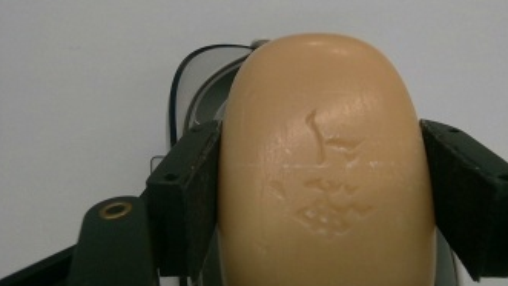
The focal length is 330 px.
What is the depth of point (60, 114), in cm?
17.8
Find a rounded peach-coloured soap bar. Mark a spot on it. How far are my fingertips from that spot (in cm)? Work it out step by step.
Where the fingertips would meet: at (314, 146), depth ≈ 11.4 cm
Rounded peach-coloured soap bar: at (327, 219), depth ≈ 7.4 cm
Ahead = object depth − fingertip depth = 7.4 − 11.4 = -4.0 cm
Right of the fingertips ≈ 0.0 cm
Down from the fingertips ≈ 1.4 cm
Straight-line distance = √(ahead² + right² + down²) = √((-4.0)² + 0.0² + 1.4²) = 4.2 cm
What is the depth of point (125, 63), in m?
0.20
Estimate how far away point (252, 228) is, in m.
0.07
